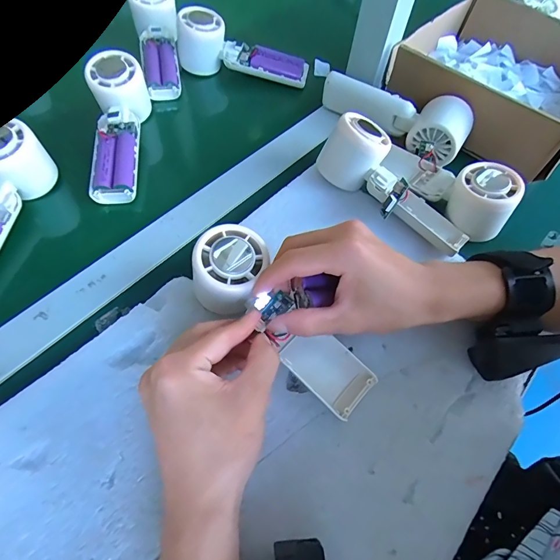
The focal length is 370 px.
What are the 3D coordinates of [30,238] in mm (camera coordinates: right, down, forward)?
(-248, -41, 372)

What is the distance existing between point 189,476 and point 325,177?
0.939 feet

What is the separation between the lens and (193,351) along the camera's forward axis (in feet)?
0.718

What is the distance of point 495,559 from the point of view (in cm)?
31.0

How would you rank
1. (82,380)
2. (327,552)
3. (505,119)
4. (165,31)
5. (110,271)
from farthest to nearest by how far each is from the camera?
1. (165,31)
2. (505,119)
3. (110,271)
4. (82,380)
5. (327,552)

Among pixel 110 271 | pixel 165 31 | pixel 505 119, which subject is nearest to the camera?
pixel 110 271

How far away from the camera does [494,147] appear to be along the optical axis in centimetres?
46.0

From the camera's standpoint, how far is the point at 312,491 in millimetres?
253

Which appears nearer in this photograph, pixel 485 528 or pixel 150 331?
pixel 150 331

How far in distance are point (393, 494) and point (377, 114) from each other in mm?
371

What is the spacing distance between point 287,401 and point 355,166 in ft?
0.732

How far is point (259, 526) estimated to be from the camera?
0.242m

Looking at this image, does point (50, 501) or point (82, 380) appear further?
point (82, 380)

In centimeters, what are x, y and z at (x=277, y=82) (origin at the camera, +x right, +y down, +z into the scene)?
(-0.3, -25.2, 47.7)

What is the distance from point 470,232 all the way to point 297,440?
0.249 meters

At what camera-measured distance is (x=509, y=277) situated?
0.269 meters

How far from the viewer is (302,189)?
37.7 cm

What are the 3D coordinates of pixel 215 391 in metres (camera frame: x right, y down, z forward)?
(-0.036, 0.062, 0.209)

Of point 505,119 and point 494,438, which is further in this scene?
point 505,119

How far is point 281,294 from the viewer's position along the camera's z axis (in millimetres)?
275

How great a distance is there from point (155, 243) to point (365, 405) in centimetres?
23.3

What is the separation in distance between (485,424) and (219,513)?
0.676 feet

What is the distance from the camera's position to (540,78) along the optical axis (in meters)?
0.480
